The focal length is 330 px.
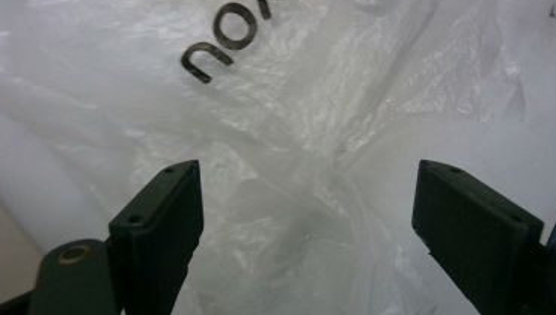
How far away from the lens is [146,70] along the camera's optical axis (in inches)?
8.39

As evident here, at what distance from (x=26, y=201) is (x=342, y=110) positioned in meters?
0.191

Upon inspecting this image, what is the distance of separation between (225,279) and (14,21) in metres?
0.243

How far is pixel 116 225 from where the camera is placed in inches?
2.62

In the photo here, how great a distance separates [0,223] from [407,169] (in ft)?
0.751

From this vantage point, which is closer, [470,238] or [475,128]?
[470,238]

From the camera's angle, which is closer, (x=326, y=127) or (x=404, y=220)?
(x=404, y=220)

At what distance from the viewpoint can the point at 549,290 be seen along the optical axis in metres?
0.061

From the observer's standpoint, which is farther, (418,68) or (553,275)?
(418,68)

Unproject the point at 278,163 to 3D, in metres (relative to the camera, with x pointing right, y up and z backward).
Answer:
(0.000, -0.003, -0.183)

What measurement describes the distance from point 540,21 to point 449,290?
17.0cm

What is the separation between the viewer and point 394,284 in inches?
6.15

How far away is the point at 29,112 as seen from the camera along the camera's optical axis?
0.698 feet

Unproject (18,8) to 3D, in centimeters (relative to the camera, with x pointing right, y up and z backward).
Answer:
(-19.3, 11.1, -24.5)

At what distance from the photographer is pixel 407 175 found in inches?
6.82

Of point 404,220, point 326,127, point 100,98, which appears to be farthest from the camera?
point 100,98

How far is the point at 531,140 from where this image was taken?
0.172m

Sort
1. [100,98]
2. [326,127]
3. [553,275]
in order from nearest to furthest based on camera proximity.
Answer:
[553,275], [326,127], [100,98]

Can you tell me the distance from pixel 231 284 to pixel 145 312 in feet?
0.327

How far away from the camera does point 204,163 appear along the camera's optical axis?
18.9cm

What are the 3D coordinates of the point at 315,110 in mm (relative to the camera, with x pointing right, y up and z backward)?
(22, 27, -191)

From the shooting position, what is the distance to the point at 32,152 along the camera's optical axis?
20.2 cm

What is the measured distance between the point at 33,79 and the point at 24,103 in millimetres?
18
